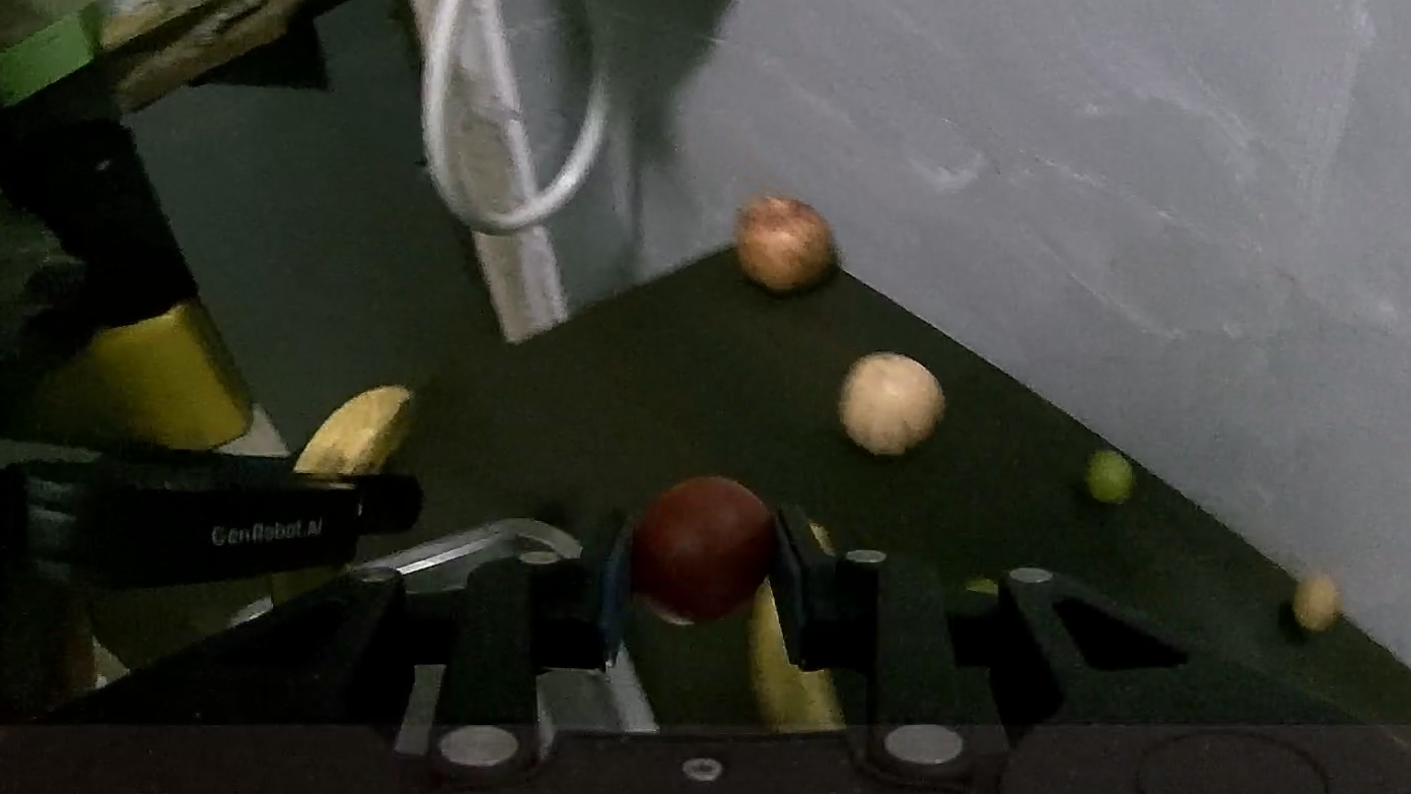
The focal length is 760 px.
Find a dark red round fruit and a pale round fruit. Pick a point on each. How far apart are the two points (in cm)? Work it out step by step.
Dark red round fruit: pixel (702, 544), depth ≈ 13.2 cm
Pale round fruit: pixel (894, 403), depth ≈ 36.8 cm
Offset in the image plane ≈ 9.5 cm
Depth offset = 36.8 - 13.2 = 23.6 cm
Straight-line distance = sqrt(offset in the image plane^2 + depth offset^2) = sqrt(9.5^2 + 23.6^2) = 25.4 cm
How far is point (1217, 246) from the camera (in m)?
0.282
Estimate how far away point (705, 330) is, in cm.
48.8
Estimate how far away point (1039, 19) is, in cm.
31.0
